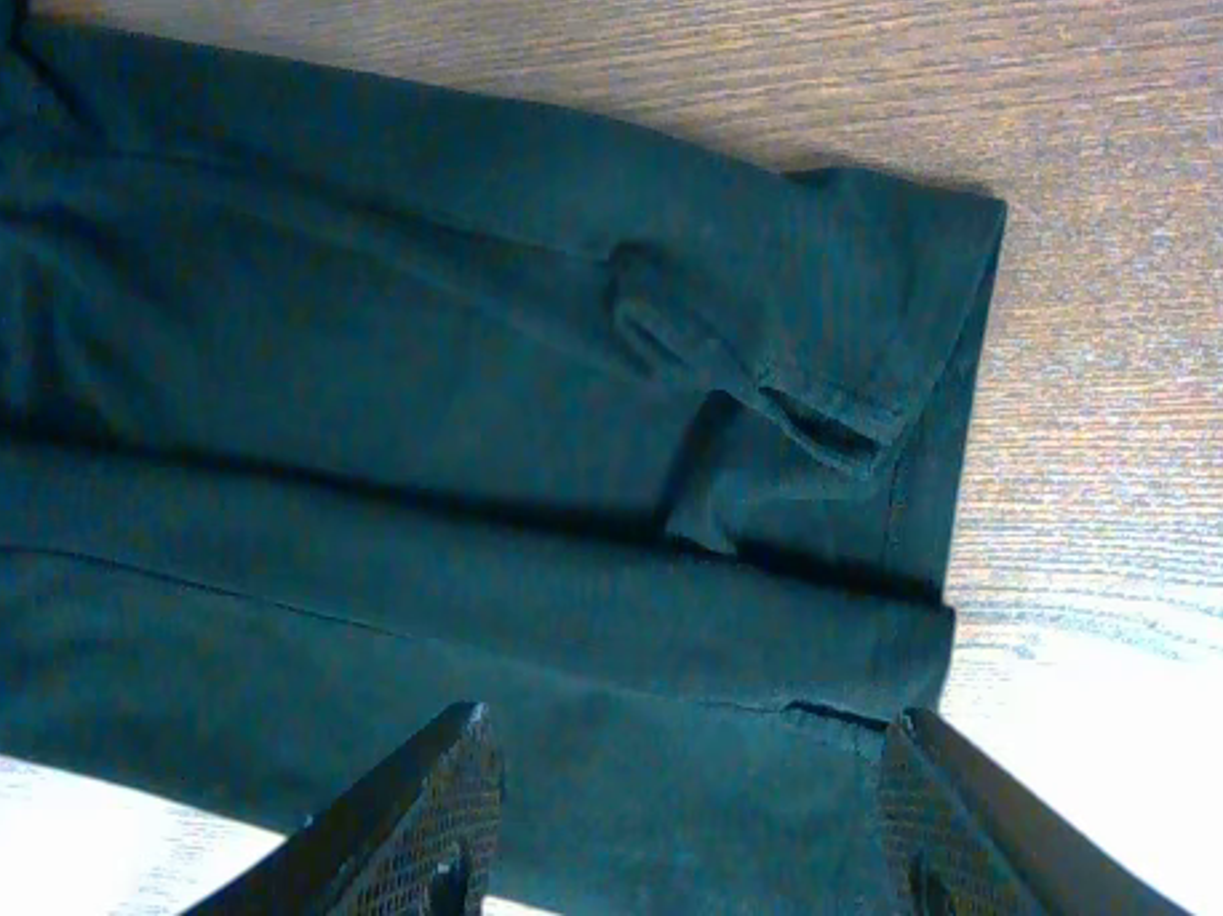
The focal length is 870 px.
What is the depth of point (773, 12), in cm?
28.7
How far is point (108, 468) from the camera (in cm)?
33.6
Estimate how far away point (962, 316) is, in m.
0.269
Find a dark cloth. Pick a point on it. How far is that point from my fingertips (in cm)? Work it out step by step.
Where the fingertips would meet: at (684, 750), depth ≈ 9.5 cm
Dark cloth: at (401, 396), depth ≈ 31.4 cm
Forward = object depth - fingertip depth = 31.4 - 9.5 = 21.9 cm
Right of the fingertips ≈ -10.3 cm
Down from the fingertips ≈ -4.8 cm
Total distance = √(forward² + right² + down²) = √(21.9² + (-10.3)² + (-4.8)²) = 24.7 cm
